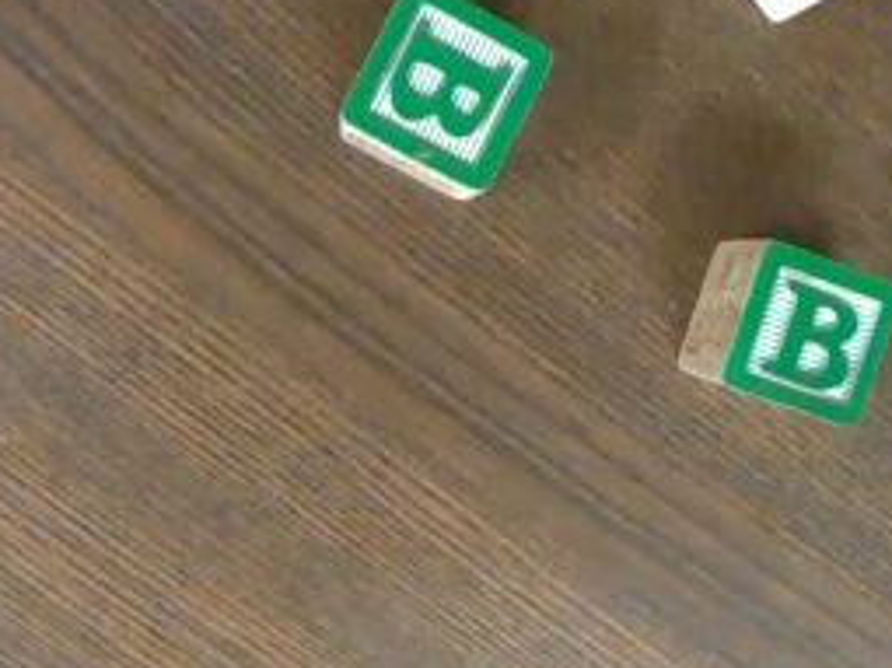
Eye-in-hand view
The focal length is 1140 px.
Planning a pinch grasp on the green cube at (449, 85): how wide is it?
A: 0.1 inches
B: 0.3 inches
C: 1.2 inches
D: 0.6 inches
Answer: C
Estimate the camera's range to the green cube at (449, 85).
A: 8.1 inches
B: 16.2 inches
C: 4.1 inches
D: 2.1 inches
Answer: A
